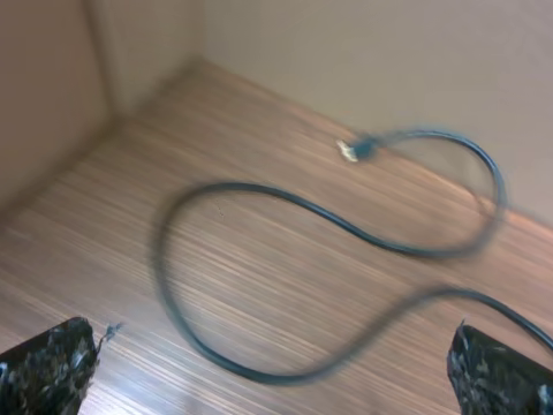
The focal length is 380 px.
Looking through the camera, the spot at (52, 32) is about 222 mm away.
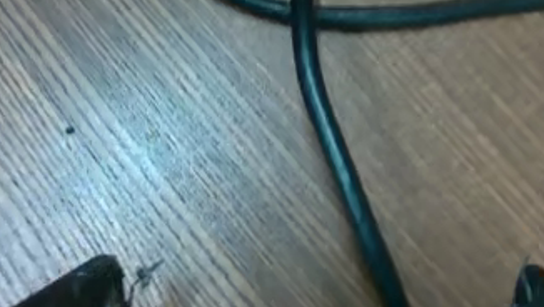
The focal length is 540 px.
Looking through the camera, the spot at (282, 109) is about 150 mm away.
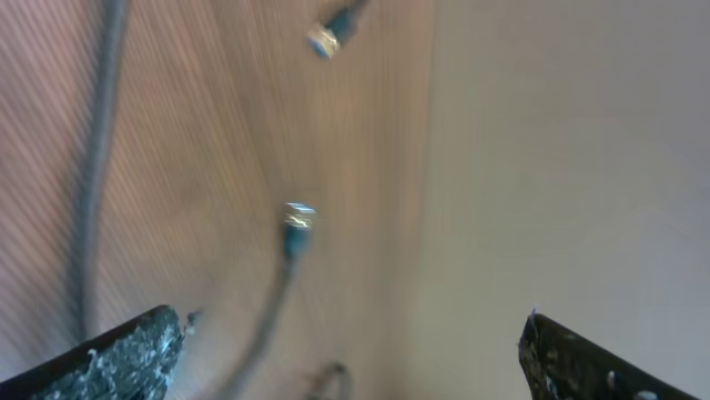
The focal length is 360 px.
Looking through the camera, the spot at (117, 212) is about 134 mm away.
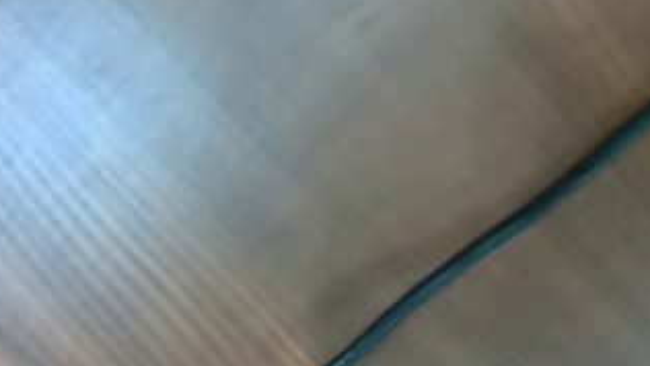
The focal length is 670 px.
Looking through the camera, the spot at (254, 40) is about 191 mm away.
